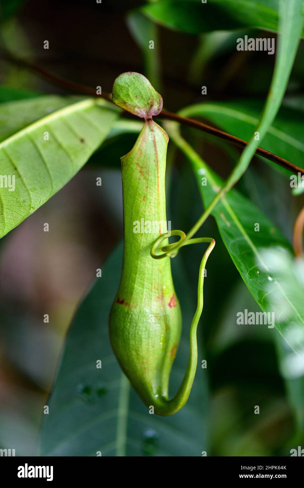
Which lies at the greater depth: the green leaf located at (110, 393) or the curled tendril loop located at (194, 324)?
the green leaf

